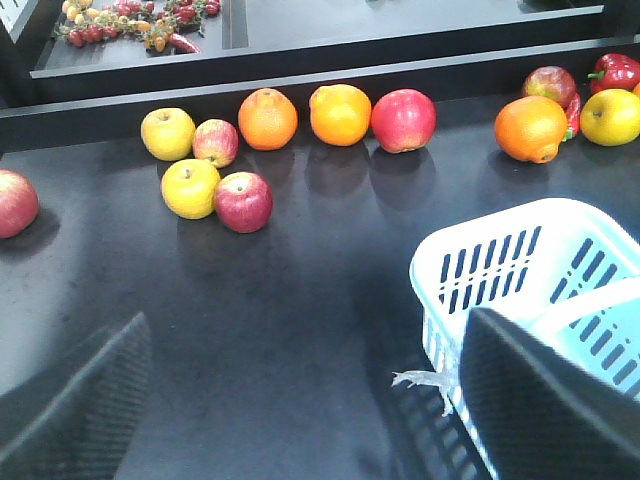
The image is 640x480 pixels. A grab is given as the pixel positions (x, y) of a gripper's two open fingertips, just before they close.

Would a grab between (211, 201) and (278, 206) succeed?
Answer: Yes

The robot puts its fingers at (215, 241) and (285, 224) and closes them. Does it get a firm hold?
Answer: No

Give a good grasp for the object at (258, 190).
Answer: [[210, 211], [278, 197]]

